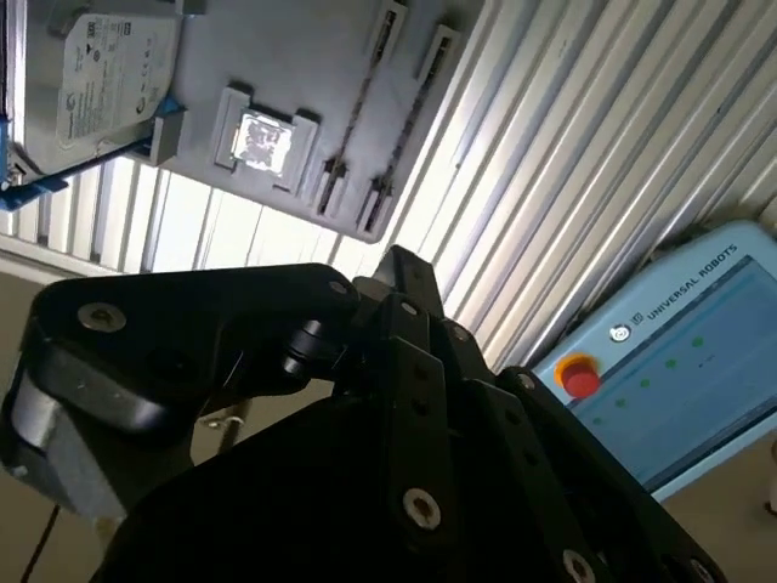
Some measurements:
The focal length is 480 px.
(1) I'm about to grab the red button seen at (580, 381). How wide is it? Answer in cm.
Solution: That'd be about 3 centimeters.
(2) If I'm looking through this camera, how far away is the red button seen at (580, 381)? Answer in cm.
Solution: Maybe 39 centimeters.
